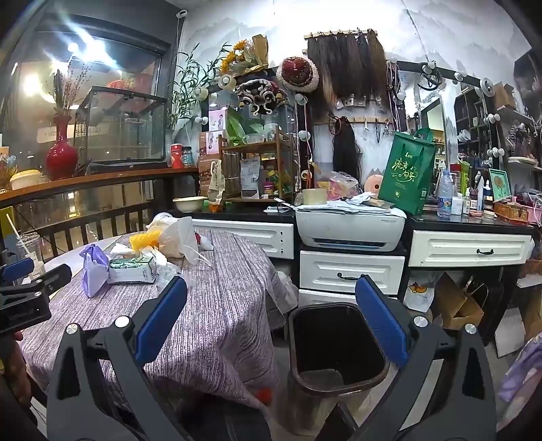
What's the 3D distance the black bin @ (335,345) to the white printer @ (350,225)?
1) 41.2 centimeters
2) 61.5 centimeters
1
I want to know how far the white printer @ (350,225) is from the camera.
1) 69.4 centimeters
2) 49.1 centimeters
1
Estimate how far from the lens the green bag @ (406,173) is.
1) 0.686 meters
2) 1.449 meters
1
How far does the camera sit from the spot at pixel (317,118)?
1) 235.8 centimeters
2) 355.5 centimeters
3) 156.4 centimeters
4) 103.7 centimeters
4
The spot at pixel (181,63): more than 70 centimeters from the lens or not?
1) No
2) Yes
2
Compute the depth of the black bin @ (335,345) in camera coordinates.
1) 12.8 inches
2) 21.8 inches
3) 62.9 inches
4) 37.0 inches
2
